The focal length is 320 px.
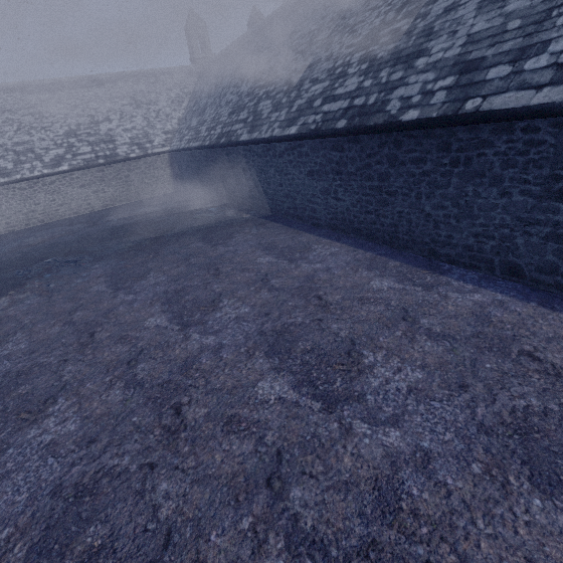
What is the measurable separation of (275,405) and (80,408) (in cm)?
291

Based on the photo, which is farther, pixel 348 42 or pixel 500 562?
pixel 348 42

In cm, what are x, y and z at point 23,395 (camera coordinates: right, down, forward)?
(-418, 184, 510)

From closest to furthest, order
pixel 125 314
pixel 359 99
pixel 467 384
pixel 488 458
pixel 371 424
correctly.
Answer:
pixel 488 458, pixel 371 424, pixel 467 384, pixel 125 314, pixel 359 99

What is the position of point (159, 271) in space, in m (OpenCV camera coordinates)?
(-3.53, -0.29, 9.09)

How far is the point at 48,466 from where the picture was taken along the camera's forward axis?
3874 mm

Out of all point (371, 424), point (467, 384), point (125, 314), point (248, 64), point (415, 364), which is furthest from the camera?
point (248, 64)

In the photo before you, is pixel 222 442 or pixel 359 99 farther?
pixel 359 99

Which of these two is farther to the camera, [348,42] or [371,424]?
[348,42]

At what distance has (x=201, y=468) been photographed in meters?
3.60

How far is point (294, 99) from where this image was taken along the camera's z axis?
34.9ft

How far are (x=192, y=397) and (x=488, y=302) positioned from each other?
4.97 m

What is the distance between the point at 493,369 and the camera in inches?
169

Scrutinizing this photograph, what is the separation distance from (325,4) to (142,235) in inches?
482

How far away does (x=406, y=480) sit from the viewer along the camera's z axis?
127 inches

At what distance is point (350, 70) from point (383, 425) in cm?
896

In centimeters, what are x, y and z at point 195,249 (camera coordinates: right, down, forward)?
(-284, -106, 1037)

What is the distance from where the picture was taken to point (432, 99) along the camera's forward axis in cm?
607

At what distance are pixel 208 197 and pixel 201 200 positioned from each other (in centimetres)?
67

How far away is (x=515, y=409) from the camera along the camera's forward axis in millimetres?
3745

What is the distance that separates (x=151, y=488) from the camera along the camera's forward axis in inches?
137

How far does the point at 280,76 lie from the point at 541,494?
14.1m

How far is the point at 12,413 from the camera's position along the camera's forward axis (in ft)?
15.7
